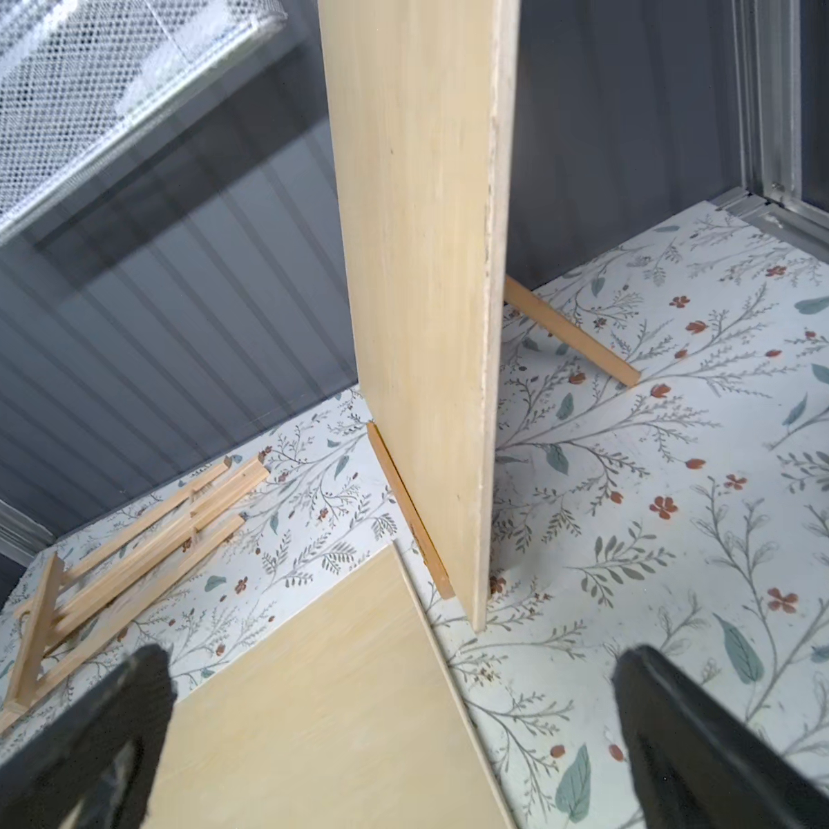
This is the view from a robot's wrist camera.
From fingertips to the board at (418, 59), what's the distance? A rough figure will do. 8in
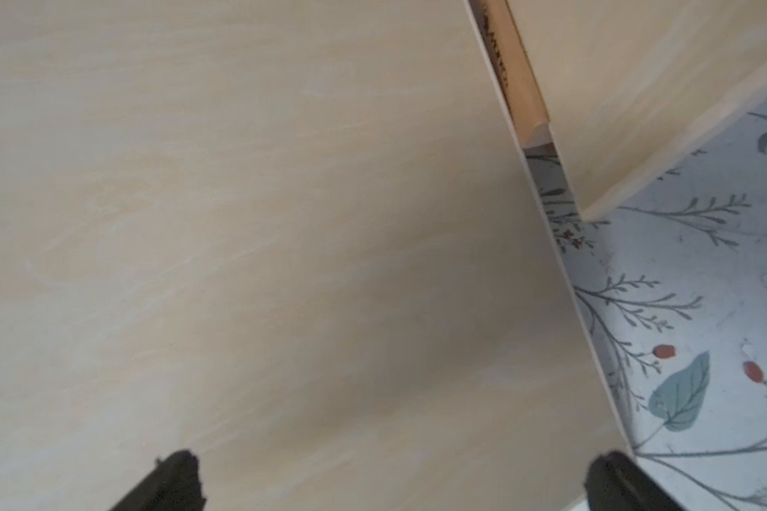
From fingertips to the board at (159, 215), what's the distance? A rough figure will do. 4in
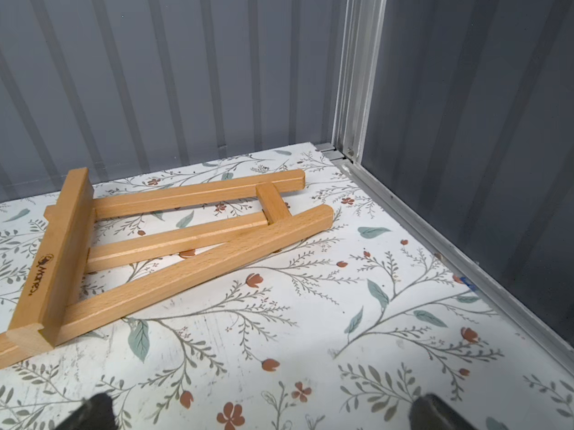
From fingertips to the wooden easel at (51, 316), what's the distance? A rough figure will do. 7in
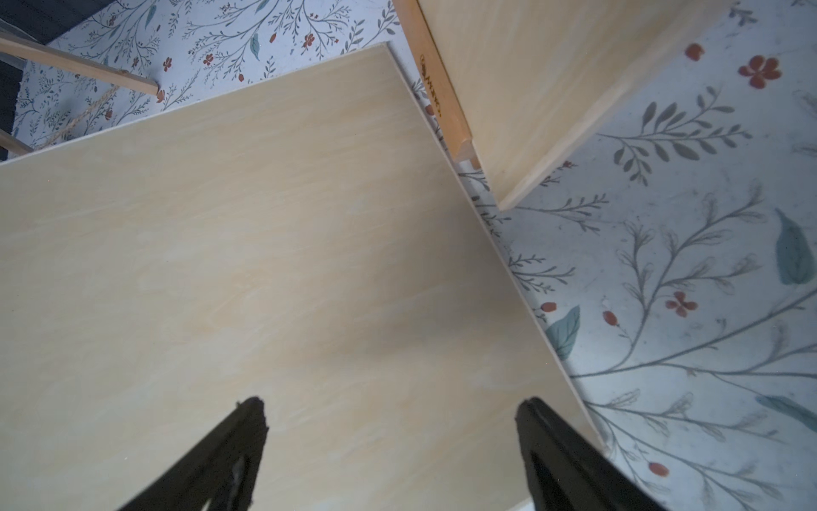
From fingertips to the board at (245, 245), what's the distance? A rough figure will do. 6in
